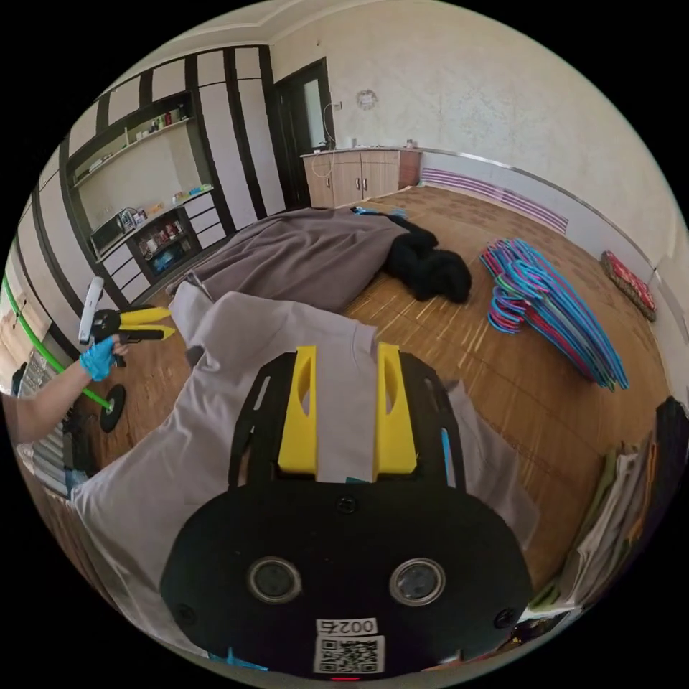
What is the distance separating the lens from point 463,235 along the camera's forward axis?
766 millimetres

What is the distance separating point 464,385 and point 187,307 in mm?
730

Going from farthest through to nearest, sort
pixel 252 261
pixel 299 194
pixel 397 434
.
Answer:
pixel 299 194, pixel 252 261, pixel 397 434

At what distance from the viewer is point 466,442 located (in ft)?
0.803

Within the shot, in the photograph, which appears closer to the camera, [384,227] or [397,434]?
[397,434]

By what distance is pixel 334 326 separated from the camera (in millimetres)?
388

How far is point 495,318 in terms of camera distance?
39.1 centimetres

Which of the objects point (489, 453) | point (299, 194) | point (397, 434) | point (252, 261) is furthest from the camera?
point (299, 194)

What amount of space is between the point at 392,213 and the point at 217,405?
1061mm

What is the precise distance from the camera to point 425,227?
0.805 metres

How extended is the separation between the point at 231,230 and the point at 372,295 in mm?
3469

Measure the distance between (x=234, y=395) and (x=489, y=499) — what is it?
1.393 feet

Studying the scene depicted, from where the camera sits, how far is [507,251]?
460 mm

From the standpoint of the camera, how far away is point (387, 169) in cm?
147.1

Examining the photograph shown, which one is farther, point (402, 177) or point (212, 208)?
point (212, 208)

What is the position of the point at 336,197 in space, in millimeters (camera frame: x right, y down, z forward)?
(-134, -1842, 2063)

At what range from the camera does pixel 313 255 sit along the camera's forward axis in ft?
1.934

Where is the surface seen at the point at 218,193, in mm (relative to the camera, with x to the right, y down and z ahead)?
(-1972, -2366, 2146)

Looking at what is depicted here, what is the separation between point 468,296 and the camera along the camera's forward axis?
43.6cm

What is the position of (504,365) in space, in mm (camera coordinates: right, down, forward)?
(329, 36, 341)

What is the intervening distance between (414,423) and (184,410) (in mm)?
392

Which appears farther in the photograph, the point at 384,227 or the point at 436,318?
the point at 384,227

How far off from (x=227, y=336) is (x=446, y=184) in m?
2.424
